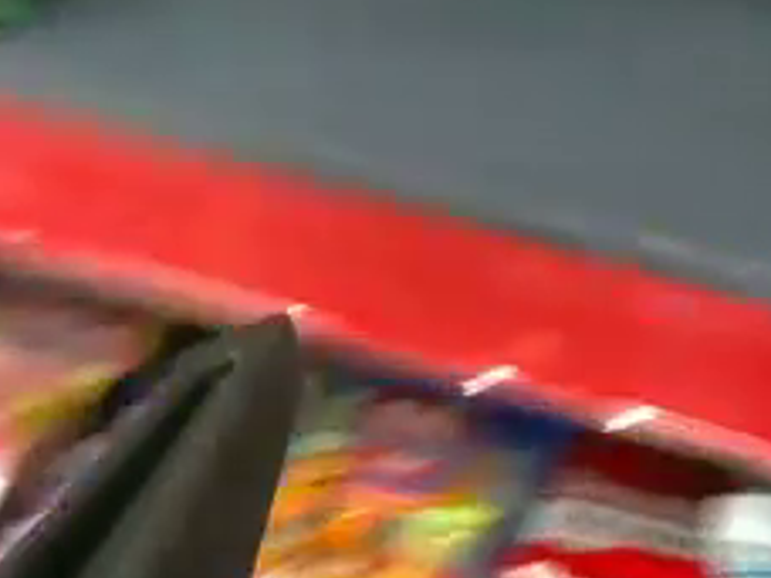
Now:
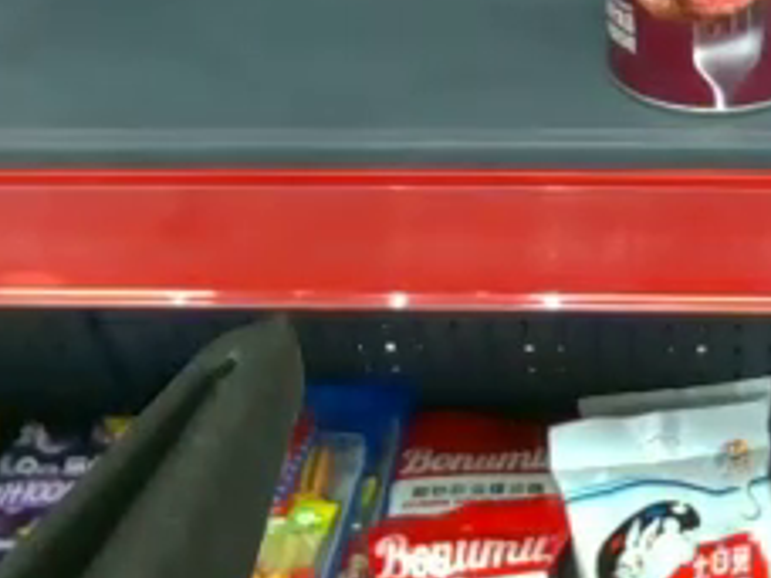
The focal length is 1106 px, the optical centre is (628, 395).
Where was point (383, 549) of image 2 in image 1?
[532, 570]
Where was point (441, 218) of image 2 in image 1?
out of view
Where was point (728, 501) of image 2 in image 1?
out of view
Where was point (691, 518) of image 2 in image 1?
out of view
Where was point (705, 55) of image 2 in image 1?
out of view
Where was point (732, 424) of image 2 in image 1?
out of view
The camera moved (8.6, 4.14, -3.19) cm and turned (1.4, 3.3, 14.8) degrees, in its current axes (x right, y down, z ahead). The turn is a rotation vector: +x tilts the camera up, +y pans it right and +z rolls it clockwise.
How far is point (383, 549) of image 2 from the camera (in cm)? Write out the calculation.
In image 1: (532, 570)
Lens distortion: small
With the camera's turn undone = (532, 570) rotated by (-1.4, -3.3, -14.8) degrees = (520, 626)
Shift in x = 520 − 383 = 137 px
Pixels from centre = 520 − 628 = -108 px
Depth = (focal length × move right − pixels from centre × move ahead) ÷ shift = (1106 × 8.6 − (-108) × (-3.19)) ÷ 137 = (9511.6 − 344.52) ÷ 137 = 9167.08 ÷ 137 = 66.9 cm
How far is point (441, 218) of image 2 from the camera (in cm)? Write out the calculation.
In image 1: out of view, so can't triangulate
Depth ≈ 31.2 cm
